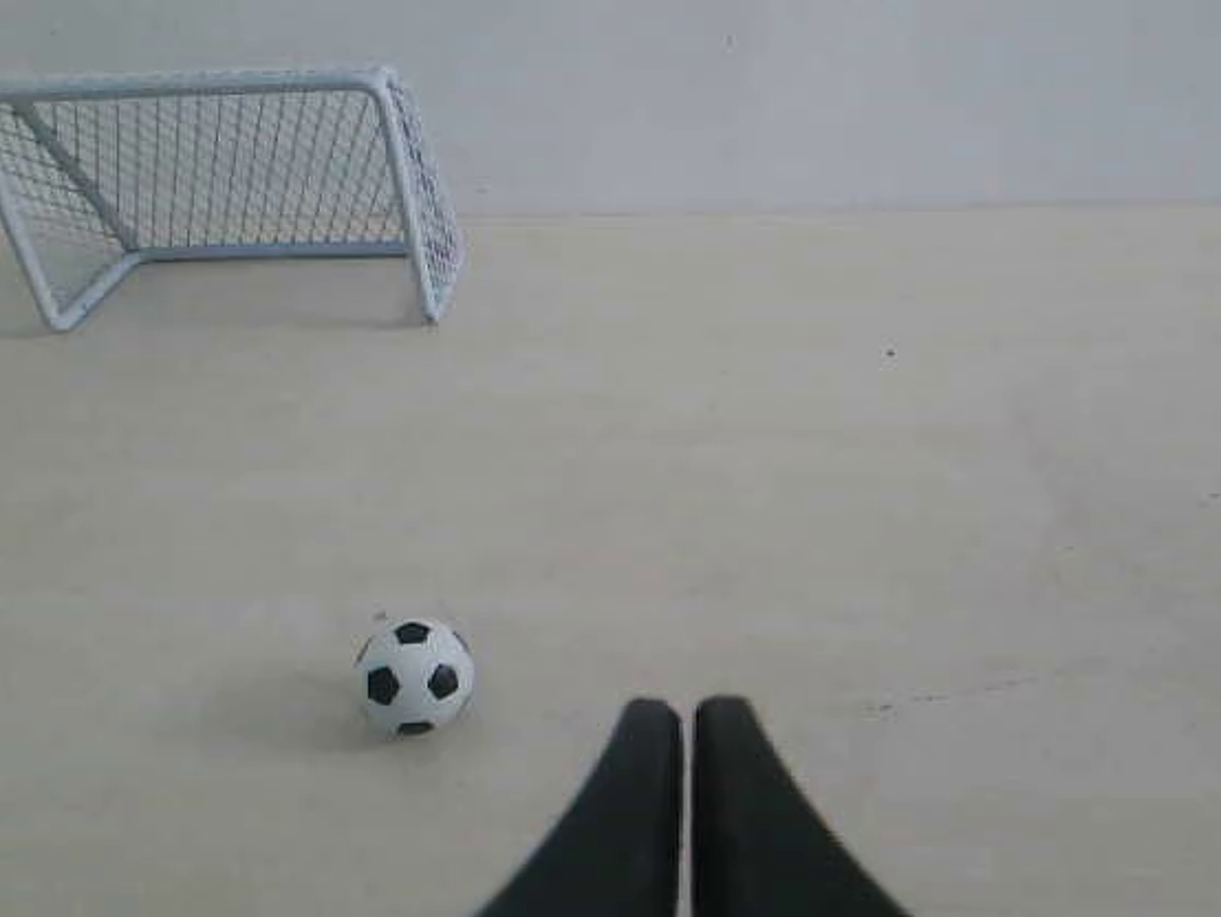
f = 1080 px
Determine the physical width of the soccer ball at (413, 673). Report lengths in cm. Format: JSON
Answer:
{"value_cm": 3.4}
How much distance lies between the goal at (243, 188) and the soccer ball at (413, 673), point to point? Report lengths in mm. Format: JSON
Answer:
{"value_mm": 455}
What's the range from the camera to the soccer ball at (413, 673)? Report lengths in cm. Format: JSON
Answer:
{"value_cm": 32.5}
